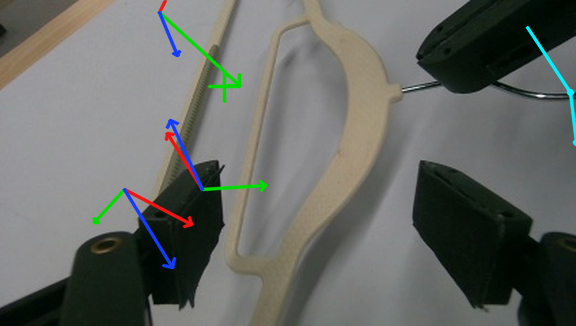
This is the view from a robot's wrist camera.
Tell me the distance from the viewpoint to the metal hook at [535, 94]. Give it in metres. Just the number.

0.16

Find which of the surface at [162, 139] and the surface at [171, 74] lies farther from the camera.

surface at [171, 74]

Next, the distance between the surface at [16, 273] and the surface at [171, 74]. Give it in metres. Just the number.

0.15

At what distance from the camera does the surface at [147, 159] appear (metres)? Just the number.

0.18

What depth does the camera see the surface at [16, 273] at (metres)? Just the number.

0.16

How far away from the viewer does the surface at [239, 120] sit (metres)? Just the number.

0.19

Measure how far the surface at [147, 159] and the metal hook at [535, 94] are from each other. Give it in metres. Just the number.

0.23

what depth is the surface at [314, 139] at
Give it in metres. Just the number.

0.17

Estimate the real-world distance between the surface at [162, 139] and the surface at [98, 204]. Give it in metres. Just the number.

0.05

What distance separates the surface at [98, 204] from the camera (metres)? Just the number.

0.17

